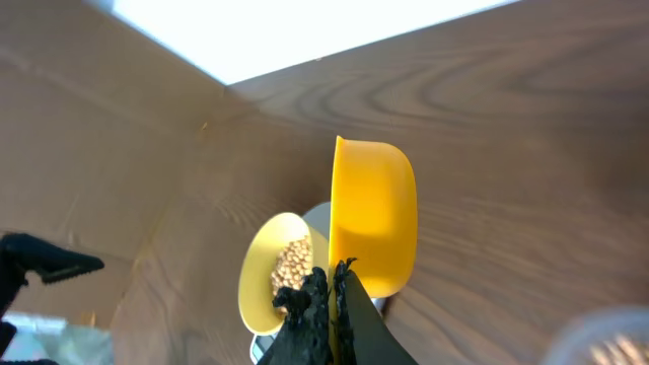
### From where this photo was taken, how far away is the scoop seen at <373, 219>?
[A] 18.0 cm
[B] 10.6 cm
B

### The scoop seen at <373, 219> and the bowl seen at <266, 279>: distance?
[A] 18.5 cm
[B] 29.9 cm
B

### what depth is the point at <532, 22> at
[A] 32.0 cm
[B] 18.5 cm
A

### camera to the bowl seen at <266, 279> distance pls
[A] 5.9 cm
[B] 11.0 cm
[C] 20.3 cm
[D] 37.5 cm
D

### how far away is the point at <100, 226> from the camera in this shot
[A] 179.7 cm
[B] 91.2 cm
B

